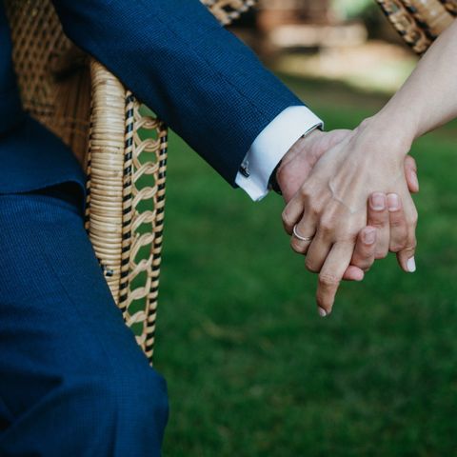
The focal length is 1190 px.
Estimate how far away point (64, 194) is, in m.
1.007
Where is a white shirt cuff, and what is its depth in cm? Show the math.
Position in the image: (273, 149)
Edges: (243, 188), (305, 107)
Apparent size = √((305 - 243)² + (188 - 107)²) = 102 px
True size ≈ 8.8 cm
Distance from the camera = focal length · true size / apparent size = 1190 · 8.8 / 102 = 102.7 cm
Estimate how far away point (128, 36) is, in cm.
100.9
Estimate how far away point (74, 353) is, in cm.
86.9
